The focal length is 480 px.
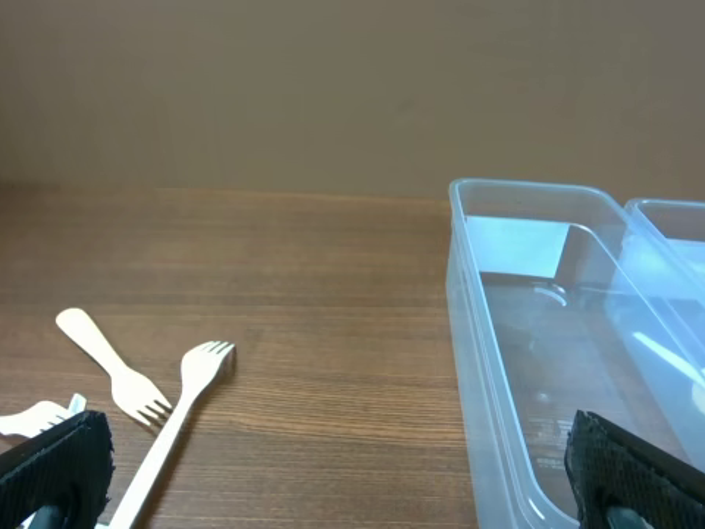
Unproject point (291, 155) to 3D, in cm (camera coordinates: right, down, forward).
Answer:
(-7.6, -13.6, 59.2)

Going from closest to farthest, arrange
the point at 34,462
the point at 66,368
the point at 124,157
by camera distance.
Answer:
1. the point at 34,462
2. the point at 66,368
3. the point at 124,157

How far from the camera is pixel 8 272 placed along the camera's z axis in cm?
44.0

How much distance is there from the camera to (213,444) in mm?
288

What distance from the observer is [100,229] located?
515 millimetres

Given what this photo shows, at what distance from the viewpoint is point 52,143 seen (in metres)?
0.60

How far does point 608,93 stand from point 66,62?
2.041 ft

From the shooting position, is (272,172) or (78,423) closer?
(78,423)

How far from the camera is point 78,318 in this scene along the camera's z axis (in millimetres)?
377

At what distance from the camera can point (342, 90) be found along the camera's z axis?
1.799 ft

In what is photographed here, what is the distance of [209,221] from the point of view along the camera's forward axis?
54.1 cm

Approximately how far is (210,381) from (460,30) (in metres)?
0.43

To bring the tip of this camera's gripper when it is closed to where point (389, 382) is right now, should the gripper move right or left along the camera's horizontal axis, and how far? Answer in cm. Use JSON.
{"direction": "right", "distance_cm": 2.9}

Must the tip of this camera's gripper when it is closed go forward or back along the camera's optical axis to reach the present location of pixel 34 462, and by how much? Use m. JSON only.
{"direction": "back", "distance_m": 0.024}

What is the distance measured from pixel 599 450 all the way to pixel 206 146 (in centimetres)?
58.3

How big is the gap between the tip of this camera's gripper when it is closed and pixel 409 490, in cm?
19.9

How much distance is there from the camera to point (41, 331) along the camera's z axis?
1.216 ft

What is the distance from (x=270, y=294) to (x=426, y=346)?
0.14 m

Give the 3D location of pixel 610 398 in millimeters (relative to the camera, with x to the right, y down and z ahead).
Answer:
(178, 93, 330)

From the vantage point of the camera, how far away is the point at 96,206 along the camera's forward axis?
56.5cm

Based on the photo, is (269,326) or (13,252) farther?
(13,252)

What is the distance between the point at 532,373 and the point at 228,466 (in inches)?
8.64

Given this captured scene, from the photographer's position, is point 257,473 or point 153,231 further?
point 153,231

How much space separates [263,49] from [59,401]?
1.341 feet

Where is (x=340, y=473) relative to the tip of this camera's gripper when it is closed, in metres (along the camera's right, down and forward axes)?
(-0.004, 0.087, 0.180)

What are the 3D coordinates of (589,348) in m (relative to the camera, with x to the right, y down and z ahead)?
(0.185, 0.066, 0.374)

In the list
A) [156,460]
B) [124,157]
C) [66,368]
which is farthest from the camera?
[124,157]
